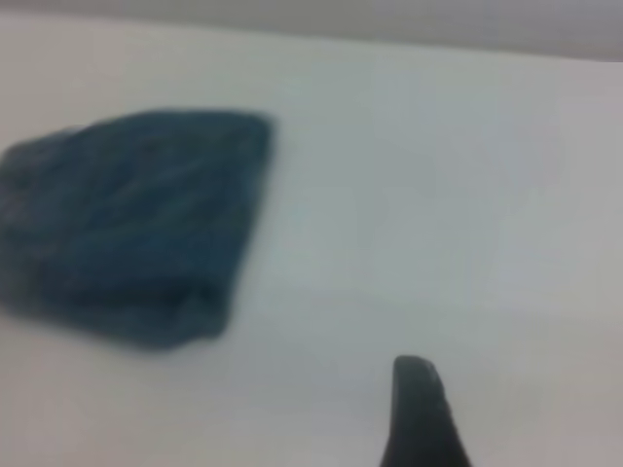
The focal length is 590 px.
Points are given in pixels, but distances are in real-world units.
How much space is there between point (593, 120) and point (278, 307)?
39.0 cm

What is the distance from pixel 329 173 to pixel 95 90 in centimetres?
30.5

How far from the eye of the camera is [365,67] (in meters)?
0.693

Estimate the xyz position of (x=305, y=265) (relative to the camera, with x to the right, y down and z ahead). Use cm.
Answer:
(-0.1, 2.3, 52.0)

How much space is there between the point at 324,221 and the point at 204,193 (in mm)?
112

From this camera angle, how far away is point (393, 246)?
531 millimetres

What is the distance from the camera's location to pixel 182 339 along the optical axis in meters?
0.470

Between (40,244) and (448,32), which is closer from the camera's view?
(40,244)

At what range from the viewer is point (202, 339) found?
0.477 metres

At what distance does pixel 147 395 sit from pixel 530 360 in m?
0.294

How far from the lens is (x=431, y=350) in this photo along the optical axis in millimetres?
467

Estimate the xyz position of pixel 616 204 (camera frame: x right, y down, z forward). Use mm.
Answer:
(286, -32, 551)

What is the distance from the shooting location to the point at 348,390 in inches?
17.61

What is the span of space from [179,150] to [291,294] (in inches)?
7.04

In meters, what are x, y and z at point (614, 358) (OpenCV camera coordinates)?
(0.236, 0.091, 0.457)

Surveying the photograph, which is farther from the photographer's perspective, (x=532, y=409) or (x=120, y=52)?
(x=120, y=52)

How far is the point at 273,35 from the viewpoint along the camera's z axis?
2.425ft

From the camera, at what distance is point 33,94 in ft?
2.271

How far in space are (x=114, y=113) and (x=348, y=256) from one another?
1.078 feet

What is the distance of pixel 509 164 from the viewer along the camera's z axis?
588mm
